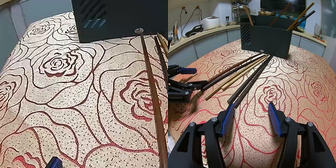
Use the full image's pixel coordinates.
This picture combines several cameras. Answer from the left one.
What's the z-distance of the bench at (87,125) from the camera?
Maybe 15.3 centimetres.
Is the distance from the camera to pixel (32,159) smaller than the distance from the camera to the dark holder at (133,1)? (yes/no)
yes
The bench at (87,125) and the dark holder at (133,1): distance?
Close to 21.3 centimetres.
